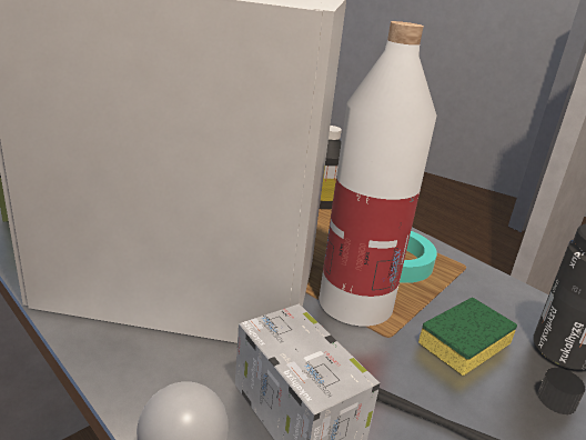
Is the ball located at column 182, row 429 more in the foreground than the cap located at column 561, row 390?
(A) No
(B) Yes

B

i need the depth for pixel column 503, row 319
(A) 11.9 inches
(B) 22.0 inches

B

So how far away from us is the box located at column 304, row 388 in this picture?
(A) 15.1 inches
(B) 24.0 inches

A

